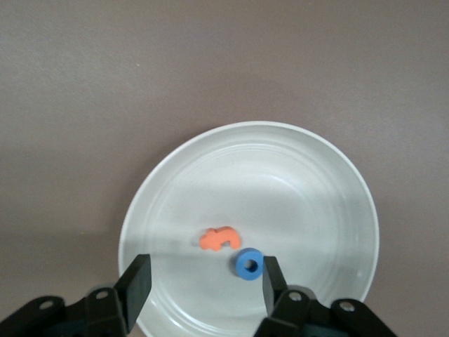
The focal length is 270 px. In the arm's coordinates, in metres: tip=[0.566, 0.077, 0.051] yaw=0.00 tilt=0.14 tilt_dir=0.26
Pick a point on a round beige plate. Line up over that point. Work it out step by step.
Round beige plate: at (337, 189)
Going straight down, the gripper lands at: (203, 240)
Error right in the image ≈ 0.107 m
Error up in the image ≈ 0.038 m
Image right, in the arm's axes = (cos(yaw), sin(yaw)) = (cos(0.00), sin(0.00)) = (1.000, 0.000)
Image up, in the arm's axes = (-sin(yaw), cos(yaw)) = (0.000, 1.000)
Move = error right × image right + error up × image up = 0.107 × (1.000, 0.000) + 0.038 × (0.000, 1.000) = (0.107, 0.038) m
Target = tip + move = (0.566, 0.077) + (0.107, 0.038) = (0.673, 0.115) m
Length of the move = √(0.107² + 0.038²) = 0.114 m
Lined up to begin with (within 0.02 m)? 0.114 ≥ 0.02, so no
